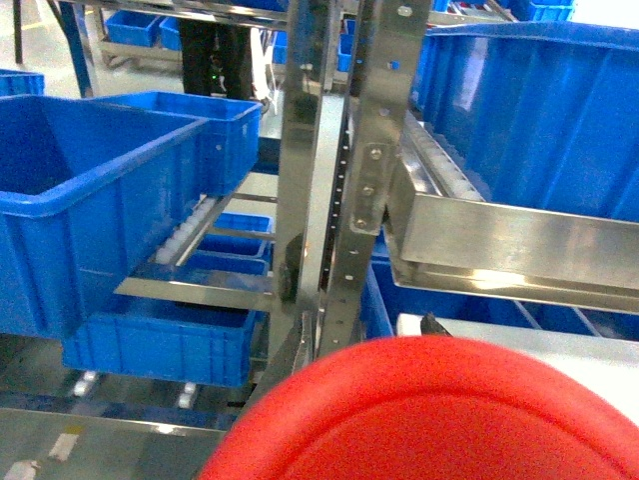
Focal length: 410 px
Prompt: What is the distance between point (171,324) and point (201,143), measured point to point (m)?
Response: About 0.378 metres

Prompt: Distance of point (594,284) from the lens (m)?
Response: About 0.429 metres

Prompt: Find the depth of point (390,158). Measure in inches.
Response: About 19.0 inches

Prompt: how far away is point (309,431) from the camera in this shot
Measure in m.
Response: About 0.062 metres

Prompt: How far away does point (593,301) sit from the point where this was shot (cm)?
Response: About 42.8 centimetres

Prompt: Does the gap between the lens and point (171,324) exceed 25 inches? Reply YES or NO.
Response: YES

